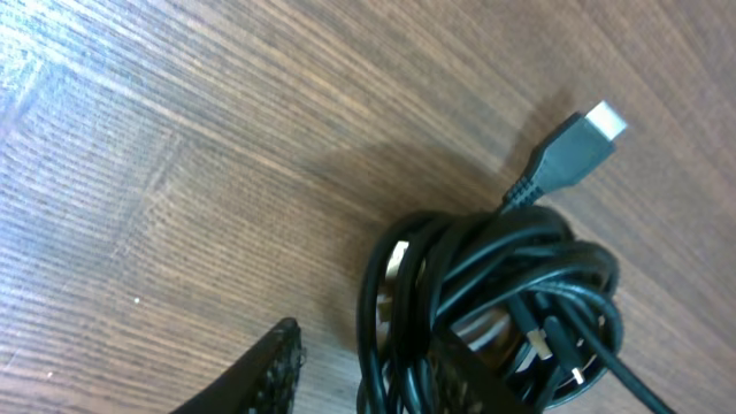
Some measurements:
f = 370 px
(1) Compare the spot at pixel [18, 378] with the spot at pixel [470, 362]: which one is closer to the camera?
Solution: the spot at pixel [470, 362]
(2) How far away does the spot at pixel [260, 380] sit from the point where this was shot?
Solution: 6.4 centimetres
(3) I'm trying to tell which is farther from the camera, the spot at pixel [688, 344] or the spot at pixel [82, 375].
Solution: the spot at pixel [688, 344]
